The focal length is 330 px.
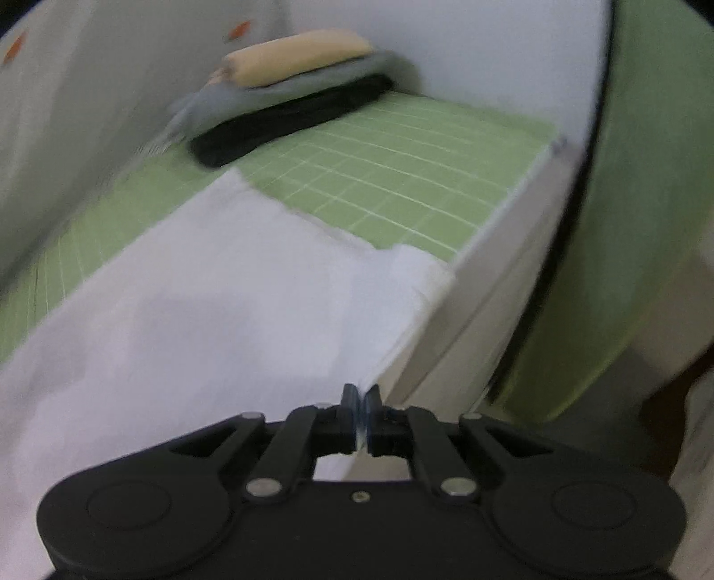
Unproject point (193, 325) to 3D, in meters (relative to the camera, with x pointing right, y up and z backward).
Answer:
(-0.138, -0.013, -0.243)

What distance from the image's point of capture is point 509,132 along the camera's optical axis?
373 millimetres

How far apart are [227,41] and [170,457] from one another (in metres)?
0.73

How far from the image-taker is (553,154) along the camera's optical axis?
335mm

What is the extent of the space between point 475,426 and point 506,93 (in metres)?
0.47

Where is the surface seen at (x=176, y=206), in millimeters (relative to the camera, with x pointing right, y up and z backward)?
(-244, 133, -369)

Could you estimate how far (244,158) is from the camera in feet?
1.33

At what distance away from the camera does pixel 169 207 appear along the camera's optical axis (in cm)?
37.2

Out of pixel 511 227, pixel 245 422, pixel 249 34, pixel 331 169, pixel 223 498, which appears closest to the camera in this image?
pixel 223 498

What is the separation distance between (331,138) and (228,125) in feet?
0.46

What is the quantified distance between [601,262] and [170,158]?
0.72m

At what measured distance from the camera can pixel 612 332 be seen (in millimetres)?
400

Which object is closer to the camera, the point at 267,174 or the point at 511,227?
the point at 511,227

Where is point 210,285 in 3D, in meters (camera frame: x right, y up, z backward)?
(-0.132, 0.020, -0.264)

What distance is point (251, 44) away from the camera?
0.49 metres

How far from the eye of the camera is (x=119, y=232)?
36.7 cm

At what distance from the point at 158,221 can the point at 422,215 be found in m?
0.33

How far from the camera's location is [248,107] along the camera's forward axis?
0.34 metres

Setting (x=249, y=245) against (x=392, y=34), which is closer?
(x=249, y=245)

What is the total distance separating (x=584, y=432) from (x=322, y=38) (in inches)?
38.36

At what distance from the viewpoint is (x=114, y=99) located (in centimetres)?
37.1

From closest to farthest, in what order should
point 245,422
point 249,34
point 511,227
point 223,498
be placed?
point 223,498 → point 245,422 → point 511,227 → point 249,34

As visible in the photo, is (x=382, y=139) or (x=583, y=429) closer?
(x=382, y=139)
